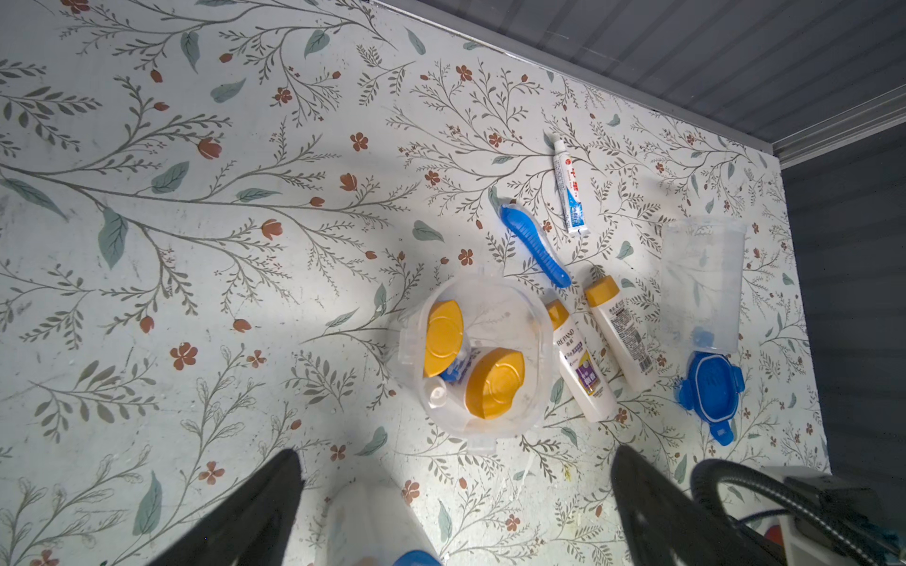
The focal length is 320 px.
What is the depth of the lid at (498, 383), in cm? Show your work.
Actual span ≈ 2.7 cm
Edges: (471, 374), (516, 390)
Span in pixels = √((516 − 471)² + (390 − 374)²) = 48 px
Depth = focal length × actual span / span in pixels = 320 × 2.7 / 48 = 18.0 cm
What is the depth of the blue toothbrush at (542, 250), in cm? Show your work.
Actual span ≈ 10.7 cm
Edges: (505, 204), (571, 285)
Span in pixels = √((571 − 505)² + (285 − 204)²) = 104 px
Depth = focal length × actual span / span in pixels = 320 × 10.7 / 104 = 32.9 cm
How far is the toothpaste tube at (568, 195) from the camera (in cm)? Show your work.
Actual span ≈ 10.2 cm
Edges: (556, 141), (578, 233)
Span in pixels = √((578 − 556)² + (233 − 141)²) = 95 px
Depth = focal length × actual span / span in pixels = 320 × 10.2 / 95 = 34.4 cm
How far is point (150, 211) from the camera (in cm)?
23.0
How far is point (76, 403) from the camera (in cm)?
20.1
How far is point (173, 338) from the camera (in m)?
0.223
